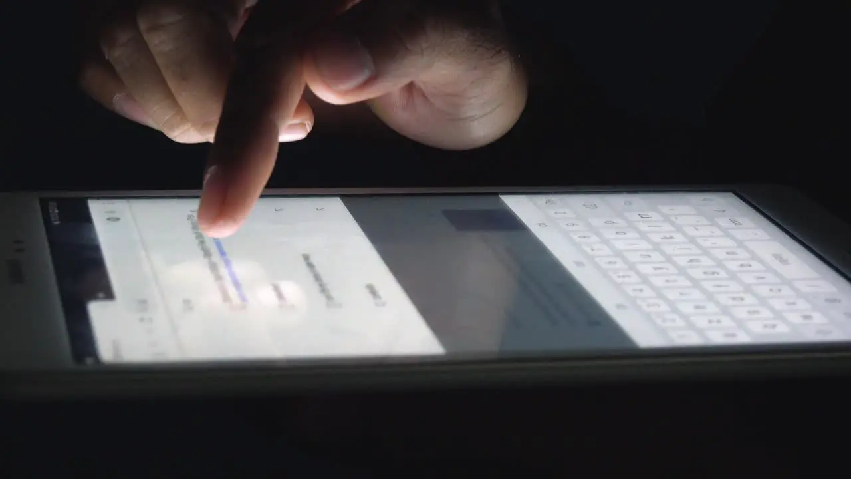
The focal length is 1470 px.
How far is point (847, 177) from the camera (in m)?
0.43
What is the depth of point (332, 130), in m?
0.44
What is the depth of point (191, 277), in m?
0.32
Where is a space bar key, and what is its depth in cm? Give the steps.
Position in the image: (781, 260)
Endpoints: (745, 241), (814, 278)
Apparent size = √((814 − 745)² + (278 − 241)²) = 78 px
True size ≈ 1.9 cm
Distance = focal length × true size ÷ apparent size = 1470 × 1.9 ÷ 78 = 35.8 cm
